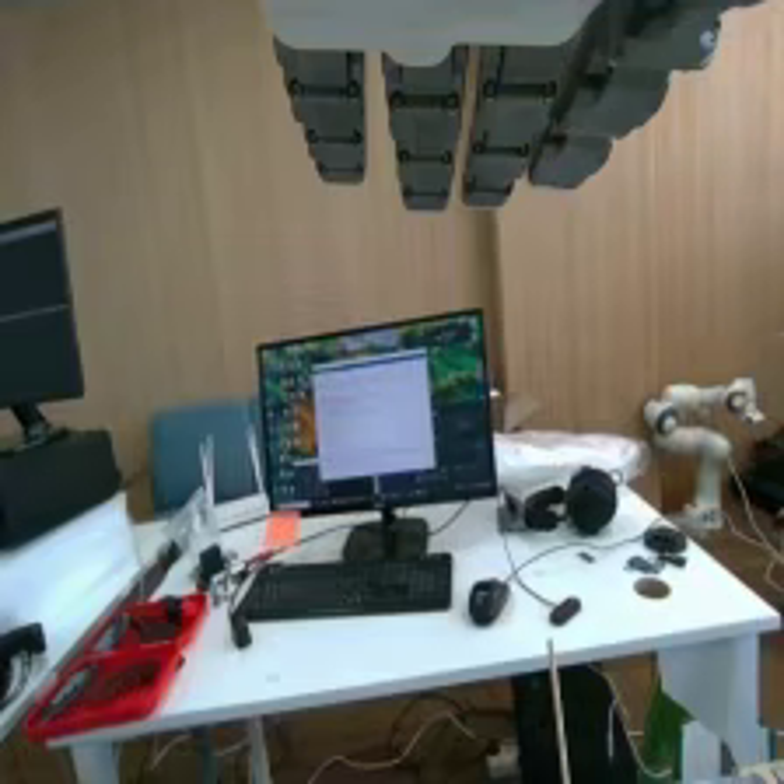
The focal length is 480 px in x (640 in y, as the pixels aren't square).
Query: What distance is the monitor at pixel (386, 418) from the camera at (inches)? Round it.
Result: 44 inches.
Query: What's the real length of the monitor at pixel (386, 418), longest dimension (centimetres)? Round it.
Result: 54 centimetres.
